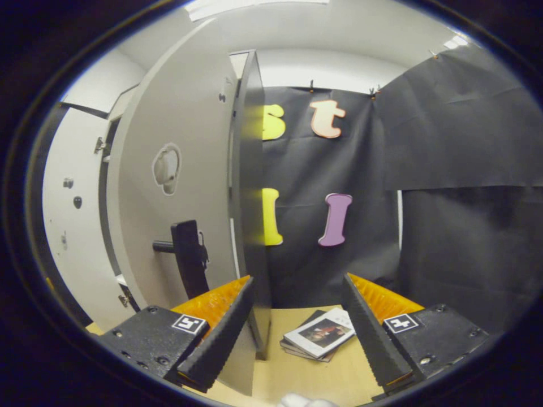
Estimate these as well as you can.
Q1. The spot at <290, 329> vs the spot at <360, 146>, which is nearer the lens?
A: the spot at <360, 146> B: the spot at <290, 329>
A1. B

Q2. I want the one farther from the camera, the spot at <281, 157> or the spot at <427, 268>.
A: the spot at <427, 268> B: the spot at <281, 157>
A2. B

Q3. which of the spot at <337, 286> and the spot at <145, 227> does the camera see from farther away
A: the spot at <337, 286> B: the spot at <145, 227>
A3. A

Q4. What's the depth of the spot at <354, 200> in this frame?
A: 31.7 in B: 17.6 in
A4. A

